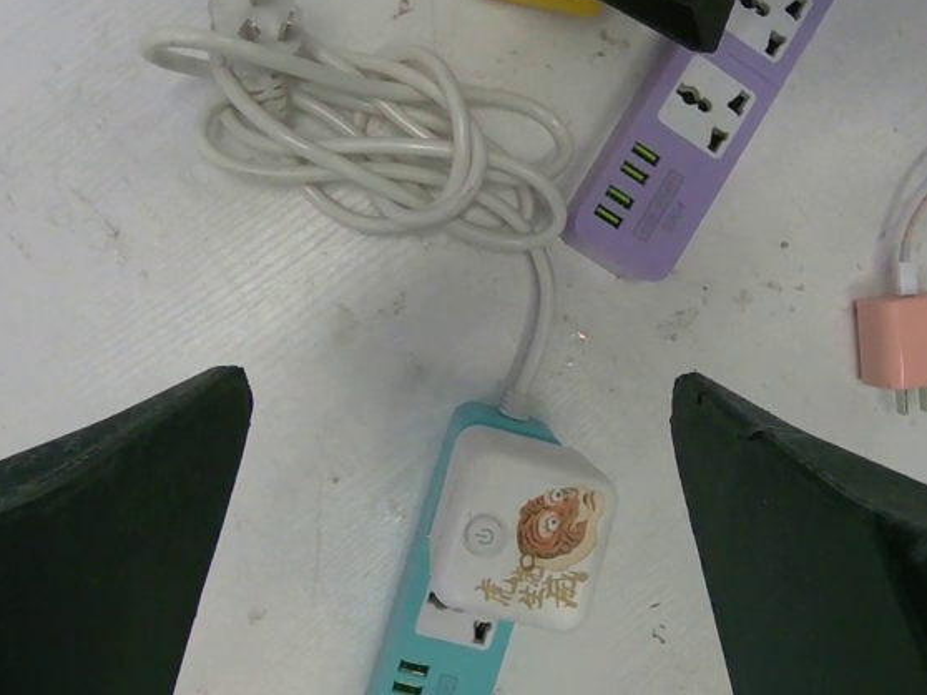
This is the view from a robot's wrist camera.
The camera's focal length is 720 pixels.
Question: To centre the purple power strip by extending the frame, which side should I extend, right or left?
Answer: Right.

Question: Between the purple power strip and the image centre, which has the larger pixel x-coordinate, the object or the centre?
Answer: The object.

